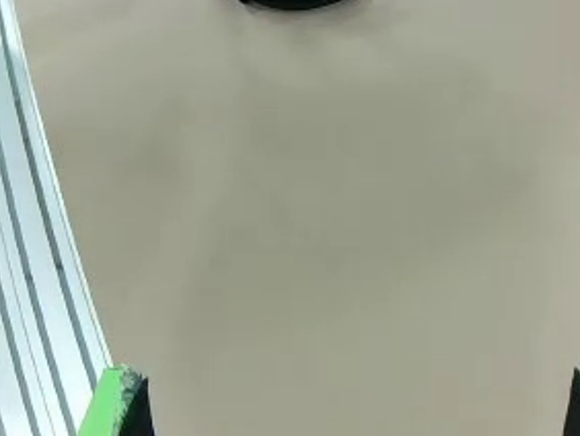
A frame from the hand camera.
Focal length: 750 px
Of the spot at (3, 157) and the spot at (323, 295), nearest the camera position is the spot at (323, 295).
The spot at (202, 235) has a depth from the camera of 476 mm.
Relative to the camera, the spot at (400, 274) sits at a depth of 451 mm.
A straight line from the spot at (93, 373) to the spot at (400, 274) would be 286 mm long.
